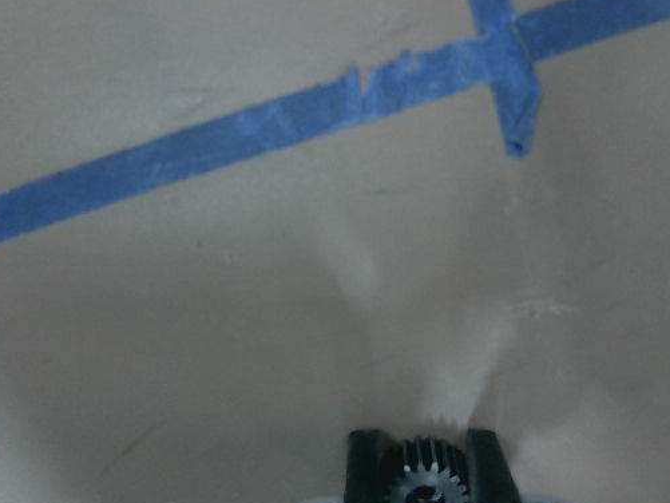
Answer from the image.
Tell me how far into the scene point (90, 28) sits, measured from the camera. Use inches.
5.0 in
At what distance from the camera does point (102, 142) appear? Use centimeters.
13.5 cm
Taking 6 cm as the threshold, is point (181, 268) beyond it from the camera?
yes
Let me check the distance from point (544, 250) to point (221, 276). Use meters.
0.073 m
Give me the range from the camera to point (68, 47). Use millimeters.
130 mm
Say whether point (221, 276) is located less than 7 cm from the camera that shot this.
no
